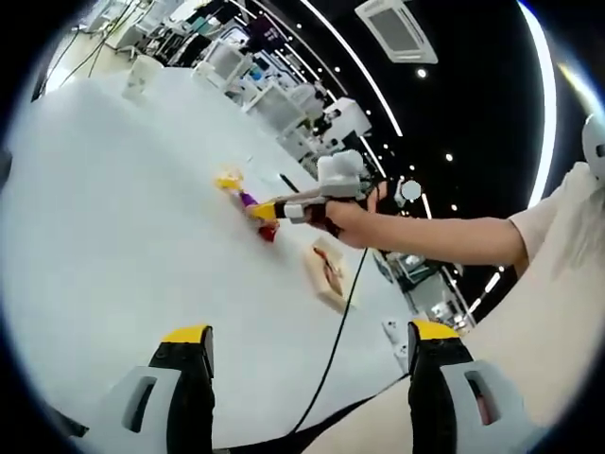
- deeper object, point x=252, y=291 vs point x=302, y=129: Point x=302, y=129.
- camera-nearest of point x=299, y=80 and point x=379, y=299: Point x=379, y=299.
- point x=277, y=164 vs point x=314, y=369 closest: Point x=314, y=369.
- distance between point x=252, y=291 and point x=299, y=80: 668.9 centimeters.
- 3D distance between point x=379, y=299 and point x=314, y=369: 69.7 centimeters.
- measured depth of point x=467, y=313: 393.0 centimeters.
